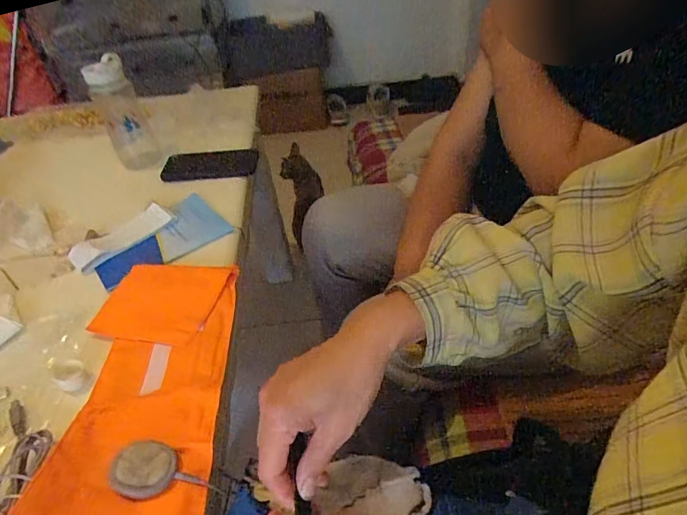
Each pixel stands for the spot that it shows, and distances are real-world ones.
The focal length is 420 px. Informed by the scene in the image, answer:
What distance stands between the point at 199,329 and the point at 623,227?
40.7 cm

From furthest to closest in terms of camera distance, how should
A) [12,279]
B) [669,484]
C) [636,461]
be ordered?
[12,279] > [636,461] > [669,484]

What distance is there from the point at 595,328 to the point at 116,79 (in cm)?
81.0

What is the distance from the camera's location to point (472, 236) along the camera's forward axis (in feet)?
1.132

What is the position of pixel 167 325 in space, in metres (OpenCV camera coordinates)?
(-0.195, 0.076, 0.470)

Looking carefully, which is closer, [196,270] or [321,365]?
[321,365]

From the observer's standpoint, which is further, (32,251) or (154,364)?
(32,251)

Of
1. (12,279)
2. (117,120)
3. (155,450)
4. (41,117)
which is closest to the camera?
(155,450)

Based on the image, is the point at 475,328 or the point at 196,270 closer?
the point at 475,328

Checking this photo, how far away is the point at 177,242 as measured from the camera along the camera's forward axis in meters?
0.609

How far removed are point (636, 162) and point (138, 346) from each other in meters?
0.489

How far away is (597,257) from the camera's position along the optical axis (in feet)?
1.031

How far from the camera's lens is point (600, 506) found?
0.793ft

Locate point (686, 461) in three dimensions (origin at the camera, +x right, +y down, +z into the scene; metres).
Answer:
(0.165, 0.098, 0.203)

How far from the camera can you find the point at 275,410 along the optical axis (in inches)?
11.72

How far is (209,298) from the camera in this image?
490mm

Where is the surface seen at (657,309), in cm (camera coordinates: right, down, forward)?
(23.4, 3.9, 31.5)

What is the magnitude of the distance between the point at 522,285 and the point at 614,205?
0.292 feet

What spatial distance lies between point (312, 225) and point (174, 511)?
60.8 centimetres

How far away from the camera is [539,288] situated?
351mm

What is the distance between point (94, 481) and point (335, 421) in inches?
7.86

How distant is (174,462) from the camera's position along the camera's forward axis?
35.3 centimetres

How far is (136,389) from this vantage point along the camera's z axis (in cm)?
41.5
